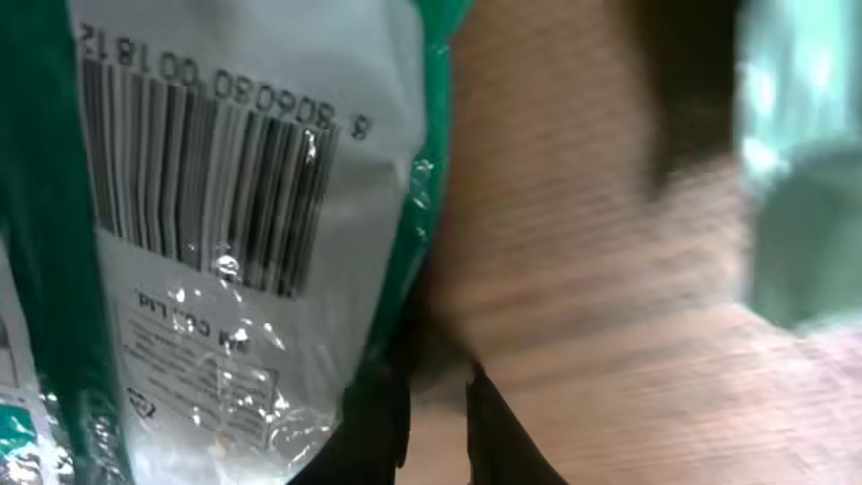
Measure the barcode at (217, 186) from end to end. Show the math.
True span ~ 3.9 cm
Edges: (88, 150), (318, 215)
Span in pixels = sqrt((318 - 88)**2 + (215 - 150)**2) = 239 px
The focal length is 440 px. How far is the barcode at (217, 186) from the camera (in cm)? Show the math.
Distance = focal length * true span / span in pixels = 440 * 3.9 / 239 = 7.2 cm
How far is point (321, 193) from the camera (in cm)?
6.8
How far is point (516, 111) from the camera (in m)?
0.071
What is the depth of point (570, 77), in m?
0.068
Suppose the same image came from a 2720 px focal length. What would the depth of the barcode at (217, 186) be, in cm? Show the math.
Distance = focal length * true span / span in pixels = 2720 * 3.9 / 239 = 44.4 cm
